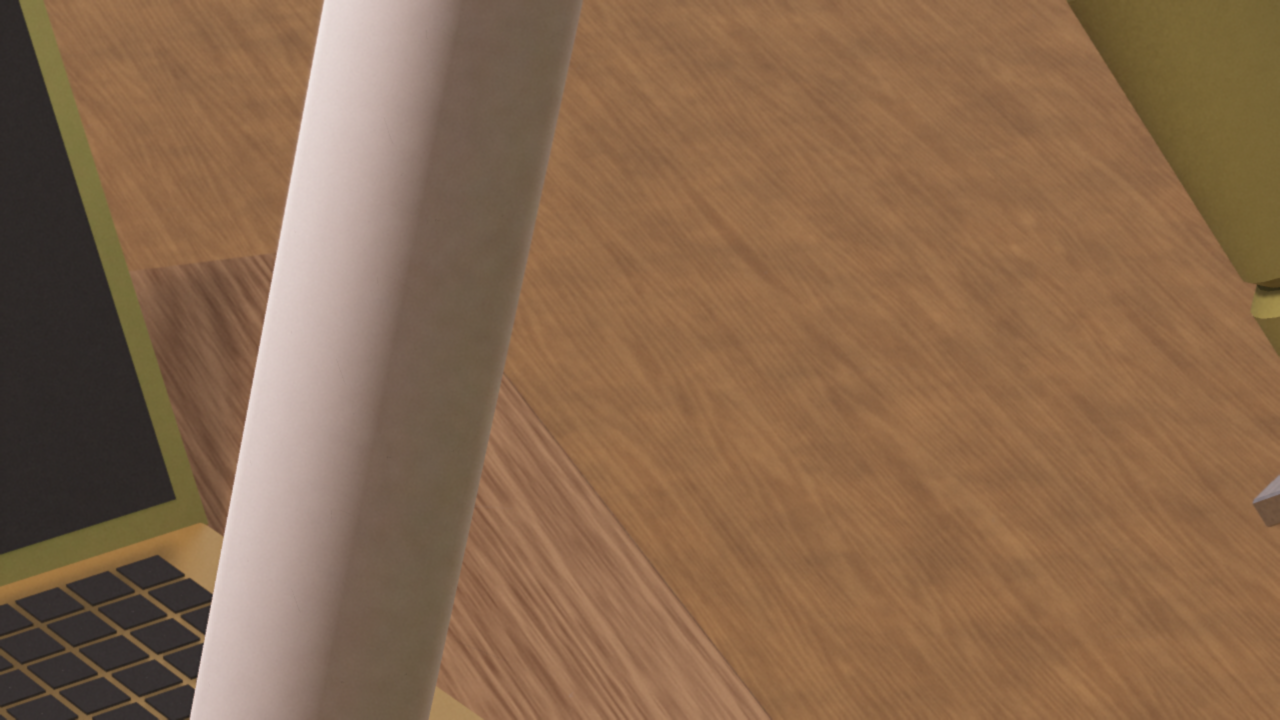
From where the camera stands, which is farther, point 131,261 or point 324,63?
point 131,261

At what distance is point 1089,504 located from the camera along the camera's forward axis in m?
3.17

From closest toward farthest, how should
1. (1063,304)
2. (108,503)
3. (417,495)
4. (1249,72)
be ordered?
(1249,72) → (417,495) → (108,503) → (1063,304)

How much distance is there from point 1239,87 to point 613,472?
91.96 inches

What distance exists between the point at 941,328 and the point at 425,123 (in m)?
2.54

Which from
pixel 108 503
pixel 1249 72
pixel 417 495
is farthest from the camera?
pixel 108 503

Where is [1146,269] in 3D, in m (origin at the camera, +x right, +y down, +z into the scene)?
(0.369, -0.066, 3.504)

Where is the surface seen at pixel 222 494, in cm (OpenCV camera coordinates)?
(-14.2, 4.6, 163.3)

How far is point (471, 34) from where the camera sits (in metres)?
0.87

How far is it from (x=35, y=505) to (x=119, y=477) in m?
0.03

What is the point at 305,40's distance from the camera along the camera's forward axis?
384.5 centimetres

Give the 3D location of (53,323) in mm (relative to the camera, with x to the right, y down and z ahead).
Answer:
(-192, -12, 1572)

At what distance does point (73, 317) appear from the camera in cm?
157.6

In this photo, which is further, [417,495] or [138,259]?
[138,259]

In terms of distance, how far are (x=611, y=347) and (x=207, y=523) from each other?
5.821 feet

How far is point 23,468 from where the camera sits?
155.7 cm

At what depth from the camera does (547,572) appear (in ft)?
5.22

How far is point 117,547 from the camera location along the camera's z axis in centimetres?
157.1

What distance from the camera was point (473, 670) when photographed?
60.28 inches

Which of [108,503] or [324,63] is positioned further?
[108,503]

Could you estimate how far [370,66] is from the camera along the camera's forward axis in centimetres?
87.7

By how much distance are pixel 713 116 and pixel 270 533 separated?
2819 millimetres

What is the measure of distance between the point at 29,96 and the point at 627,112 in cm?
216.4
